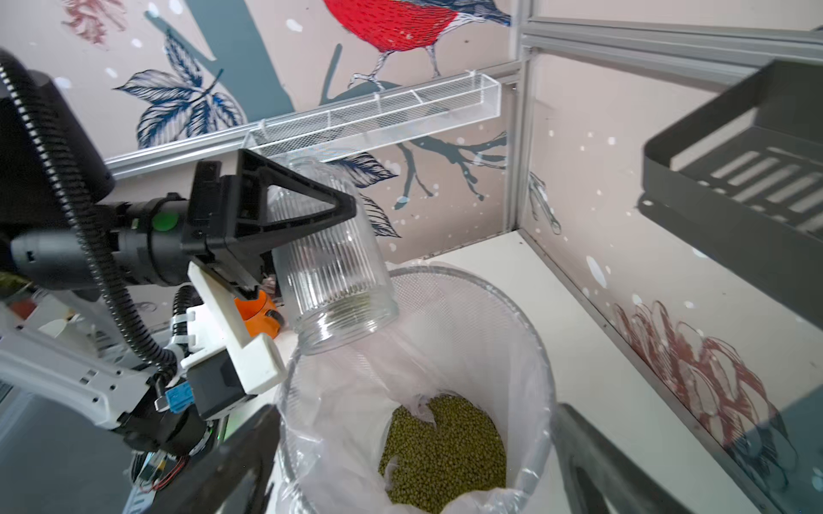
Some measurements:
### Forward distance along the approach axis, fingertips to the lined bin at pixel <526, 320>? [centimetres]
15.1 centimetres

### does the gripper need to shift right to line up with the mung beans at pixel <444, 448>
yes

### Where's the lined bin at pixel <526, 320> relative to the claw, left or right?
right

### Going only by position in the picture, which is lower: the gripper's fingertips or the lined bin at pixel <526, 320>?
the gripper's fingertips

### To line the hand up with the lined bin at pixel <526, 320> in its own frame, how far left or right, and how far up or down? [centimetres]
right 10.2 centimetres, then down 8.1 centimetres

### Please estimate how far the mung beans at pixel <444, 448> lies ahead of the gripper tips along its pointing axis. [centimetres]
19.0 centimetres

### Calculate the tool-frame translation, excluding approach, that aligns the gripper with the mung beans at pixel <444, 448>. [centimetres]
right 4.3 centimetres, then down 32.7 centimetres

